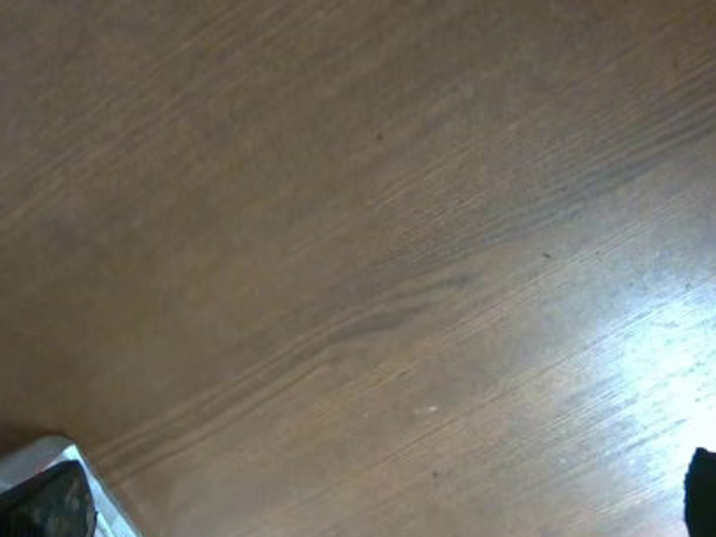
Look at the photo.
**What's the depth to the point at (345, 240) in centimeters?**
34.0cm

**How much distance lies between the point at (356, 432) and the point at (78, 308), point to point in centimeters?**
18.9cm

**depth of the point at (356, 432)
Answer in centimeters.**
36.2cm

